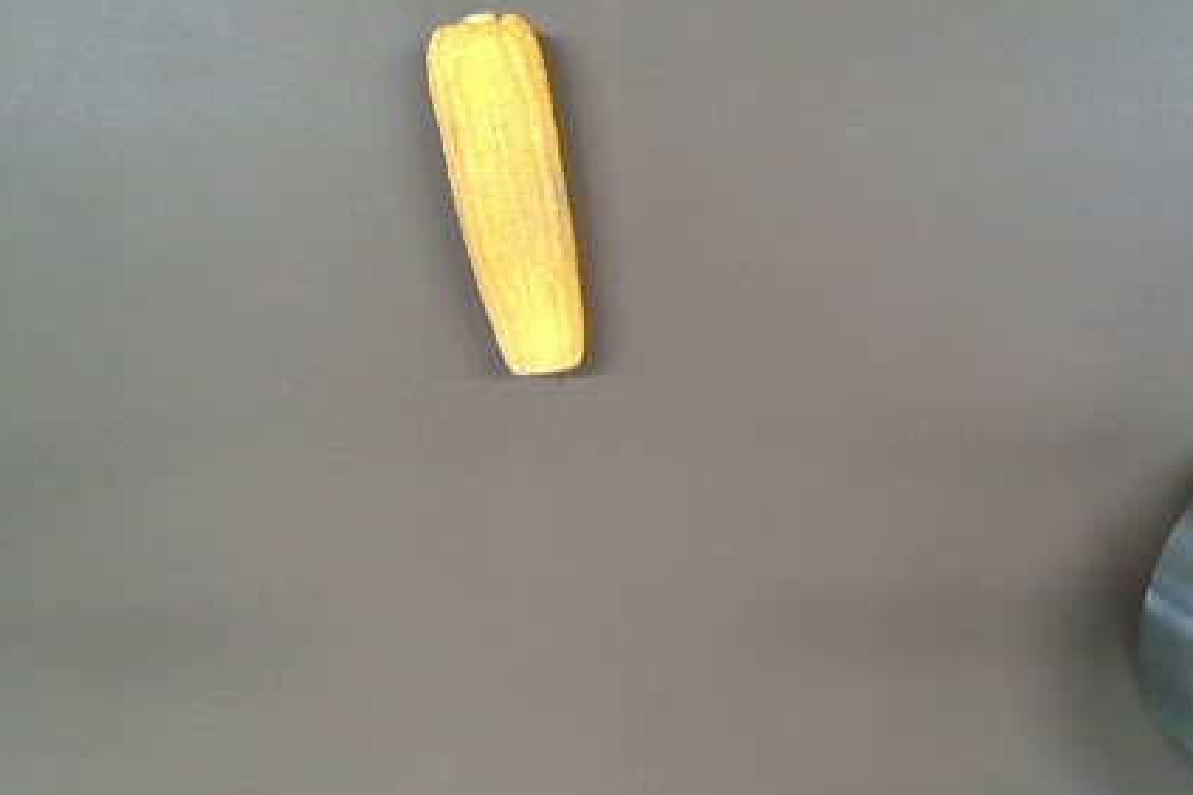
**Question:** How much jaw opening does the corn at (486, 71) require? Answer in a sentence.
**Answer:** The true width of the corn at (486, 71) is 4.9 centimeters.

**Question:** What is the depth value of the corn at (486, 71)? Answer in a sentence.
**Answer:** The distance between the lens and the corn at (486, 71) is 45.3 centimeters.

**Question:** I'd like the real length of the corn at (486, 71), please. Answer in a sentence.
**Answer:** The estimated length of the corn at (486, 71) is 15.4 centimeters.

